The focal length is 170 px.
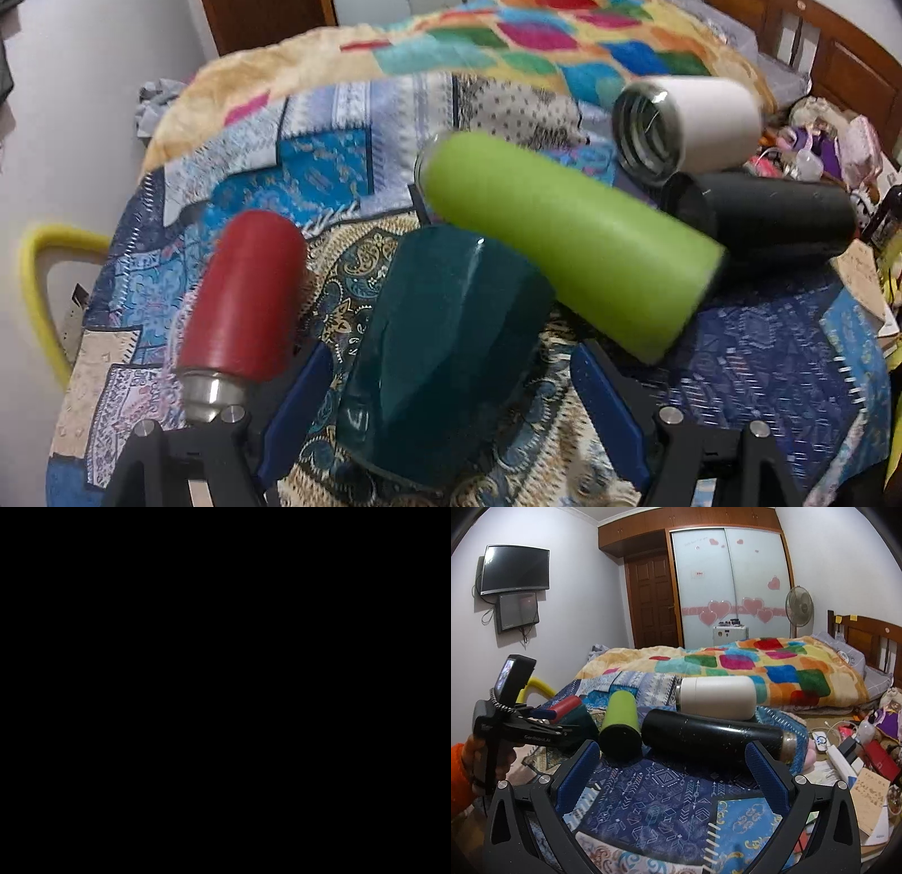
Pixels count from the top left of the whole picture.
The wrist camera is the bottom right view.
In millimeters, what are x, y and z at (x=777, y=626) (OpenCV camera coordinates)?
(1322, -851, 1771)

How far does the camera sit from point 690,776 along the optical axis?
21.0 centimetres

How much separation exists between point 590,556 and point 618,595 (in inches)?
35.18

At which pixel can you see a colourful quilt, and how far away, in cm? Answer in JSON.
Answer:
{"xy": [747, 665], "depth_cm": 72.0}

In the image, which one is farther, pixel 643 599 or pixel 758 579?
pixel 643 599

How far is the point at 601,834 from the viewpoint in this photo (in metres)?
0.127

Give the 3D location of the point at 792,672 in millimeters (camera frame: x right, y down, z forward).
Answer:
(522, -96, 621)

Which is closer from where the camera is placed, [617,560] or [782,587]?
[782,587]

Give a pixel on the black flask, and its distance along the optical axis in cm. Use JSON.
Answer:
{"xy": [713, 733], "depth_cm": 19.9}

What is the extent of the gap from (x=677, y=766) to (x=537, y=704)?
1.456 meters

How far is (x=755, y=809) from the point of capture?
14.4cm

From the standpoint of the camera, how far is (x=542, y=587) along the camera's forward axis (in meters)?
0.973

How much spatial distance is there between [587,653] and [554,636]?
0.546 m

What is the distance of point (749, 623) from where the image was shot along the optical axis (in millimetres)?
1860

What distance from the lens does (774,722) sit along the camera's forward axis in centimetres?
34.0

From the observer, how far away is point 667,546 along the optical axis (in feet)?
5.271

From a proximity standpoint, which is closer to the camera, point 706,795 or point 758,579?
point 706,795

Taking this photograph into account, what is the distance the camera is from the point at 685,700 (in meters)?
0.291

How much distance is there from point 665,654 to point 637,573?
2.272 metres
